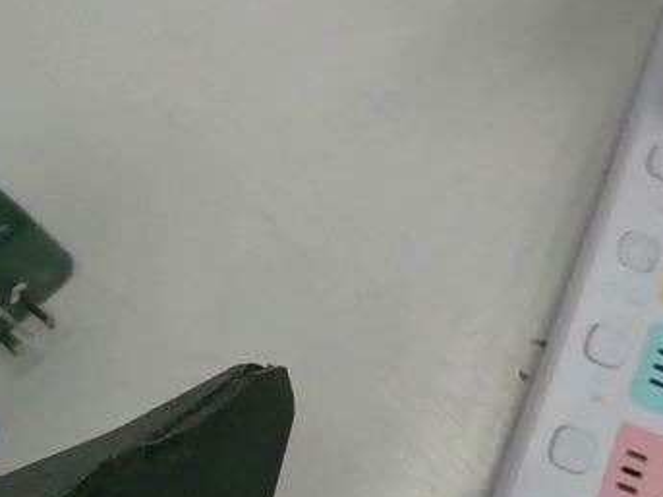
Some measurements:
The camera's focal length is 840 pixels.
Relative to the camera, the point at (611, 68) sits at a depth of 37.3 cm.
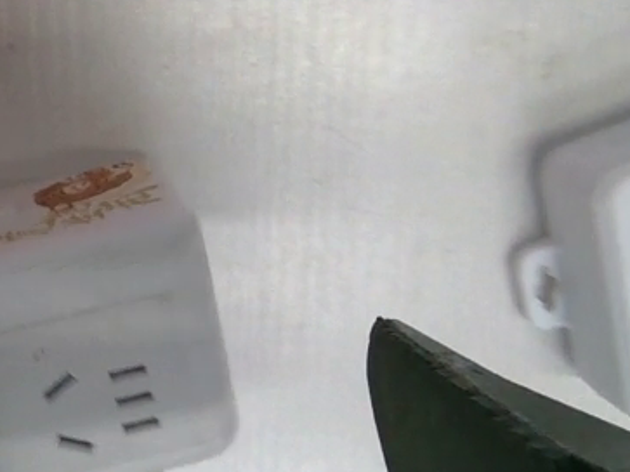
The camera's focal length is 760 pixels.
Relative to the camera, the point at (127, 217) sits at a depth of 13.5 cm.
